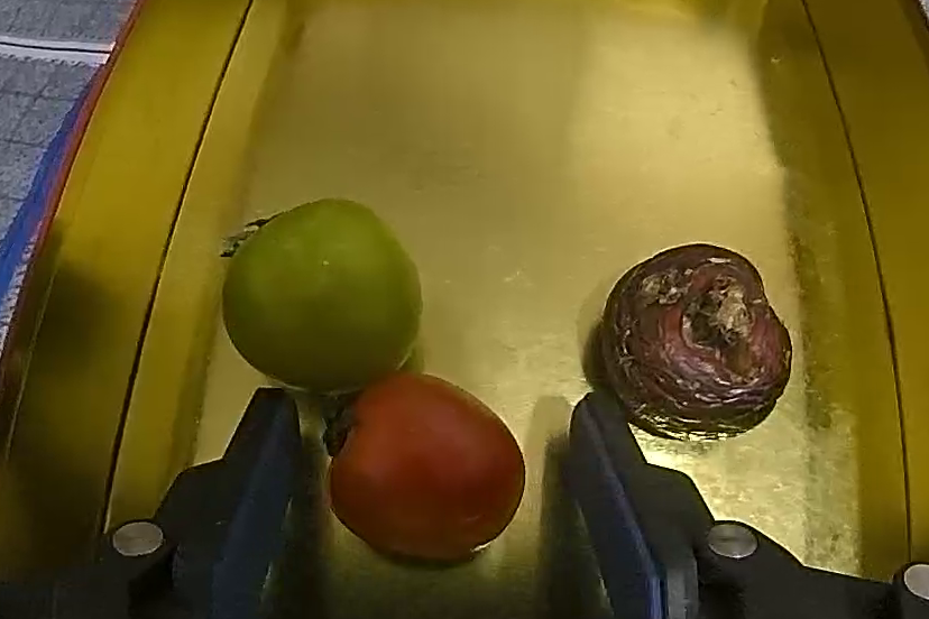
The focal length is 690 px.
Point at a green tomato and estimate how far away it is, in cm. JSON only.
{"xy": [324, 289], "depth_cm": 11.5}
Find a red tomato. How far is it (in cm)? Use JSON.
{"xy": [430, 477], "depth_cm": 10.4}
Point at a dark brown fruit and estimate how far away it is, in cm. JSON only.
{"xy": [692, 345], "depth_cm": 11.9}
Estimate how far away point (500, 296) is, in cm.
14.9
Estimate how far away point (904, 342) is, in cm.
13.4
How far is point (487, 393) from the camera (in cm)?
13.8
